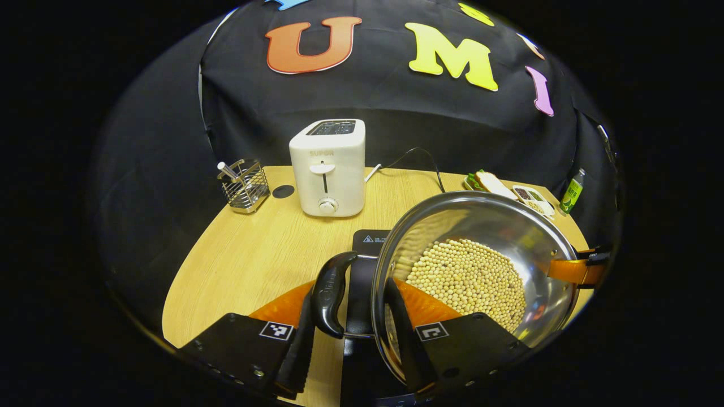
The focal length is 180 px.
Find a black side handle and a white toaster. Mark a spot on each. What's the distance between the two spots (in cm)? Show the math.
Black side handle: pixel (328, 290), depth ~ 11.4 cm
White toaster: pixel (328, 144), depth ~ 22.9 cm
Difference in the image plane ~ 16.3 cm
Depth difference = 22.9 - 11.4 = 11.5 cm
Total distance = sqrt(difference in the image plane**2 + depth difference**2) = sqrt(16.3**2 + 11.5**2) = 19.9 cm
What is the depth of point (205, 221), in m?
0.447
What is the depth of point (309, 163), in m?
0.242
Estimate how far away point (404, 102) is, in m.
0.429
